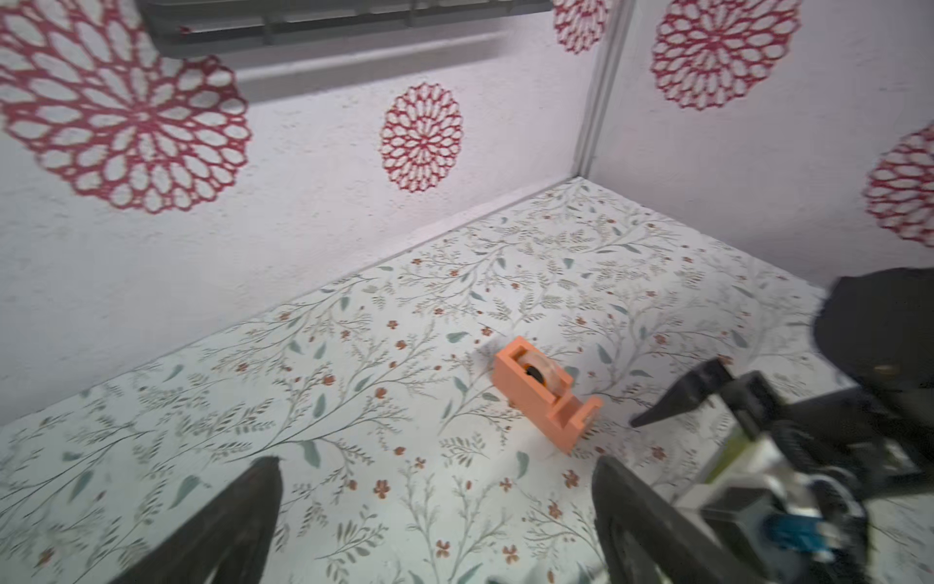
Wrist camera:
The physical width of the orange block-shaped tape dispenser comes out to 68 mm.
